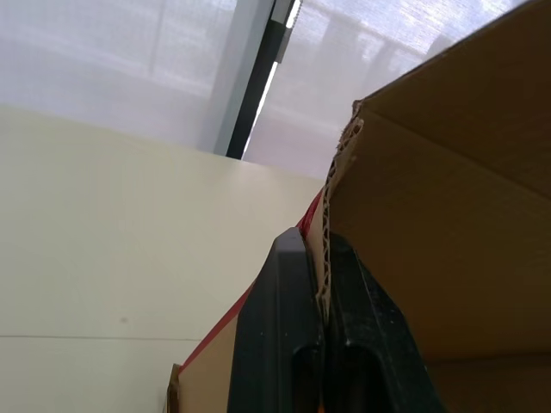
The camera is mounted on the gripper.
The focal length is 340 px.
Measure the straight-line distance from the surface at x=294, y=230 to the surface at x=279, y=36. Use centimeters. Somewhere around 68 cm.
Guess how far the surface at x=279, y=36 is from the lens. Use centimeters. About 67 cm.
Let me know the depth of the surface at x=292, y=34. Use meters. It's about 0.68 m away.
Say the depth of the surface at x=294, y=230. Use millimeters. That's 84 mm.
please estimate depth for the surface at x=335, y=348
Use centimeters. It's roughly 6 cm from the lens.
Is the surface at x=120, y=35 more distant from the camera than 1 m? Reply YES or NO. NO
